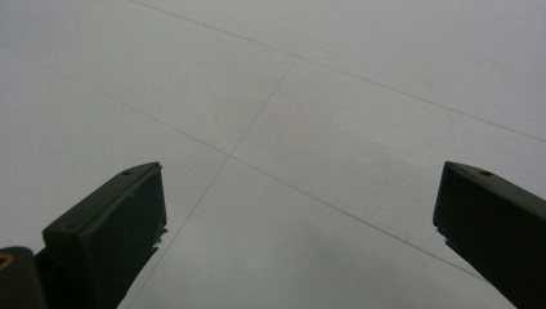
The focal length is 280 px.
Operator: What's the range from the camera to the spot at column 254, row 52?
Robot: 8.4 in.
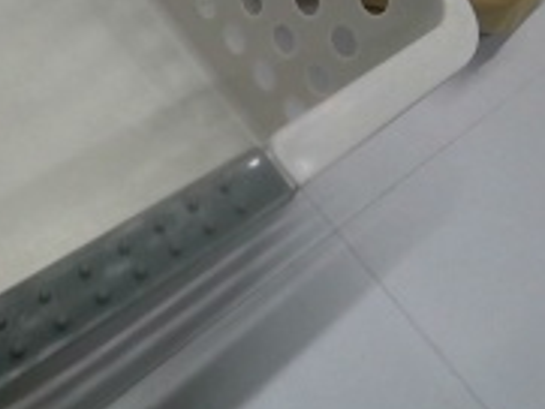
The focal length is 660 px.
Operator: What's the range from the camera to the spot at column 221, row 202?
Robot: 3.9 in.
